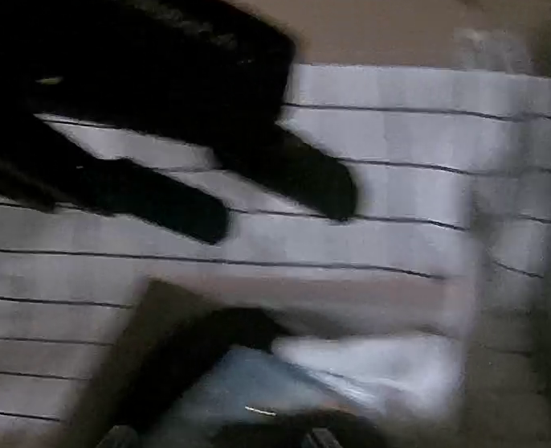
From the box seen at [146, 313], how far is the spot at pixel [308, 12]? Answer: about 22.7 centimeters
The spot at pixel [451, 398] vs the box seen at [146, 313]: is the first one nearer the camera? (yes/no) Answer: yes
how far away is the spot at pixel [308, 12] from the camera in this shot Answer: about 39.3 centimeters
Camera distance of the spot at pixel [191, 170]? Answer: about 43.3 centimeters
Of the spot at pixel [78, 425] and the spot at pixel [457, 85], which has the smaller depth? Answer: the spot at pixel [78, 425]
Tell me how far into the scene the spot at pixel [542, 391] sits, measured from the camera. Answer: about 34.1 centimeters
Kindly provide the distance between the spot at pixel [451, 398] and the spot at pixel [191, 170]. Answer: about 25.1 centimeters
